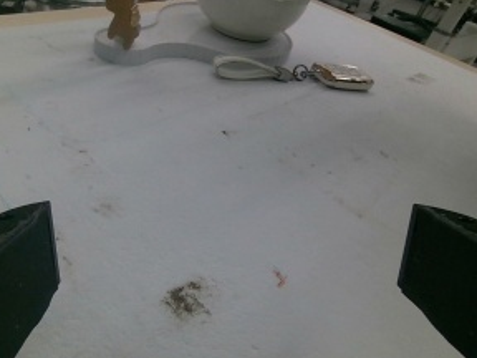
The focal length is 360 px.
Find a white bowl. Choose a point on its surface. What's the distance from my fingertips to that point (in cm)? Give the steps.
Where the fingertips would meet: at (222, 220), depth ≈ 11.4 cm
White bowl: at (249, 19), depth ≈ 38.3 cm
Forward = object depth − fingertip depth = 38.3 − 11.4 = 26.9 cm
Right of the fingertips ≈ 5.1 cm
Down from the fingertips ≈ -19.8 cm
Straight-line distance = √(forward² + right² + down²) = √(26.9² + 5.1² + (-19.8)²) = 33.8 cm
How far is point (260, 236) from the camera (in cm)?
22.3
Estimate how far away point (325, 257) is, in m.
0.220
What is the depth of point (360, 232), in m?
0.242
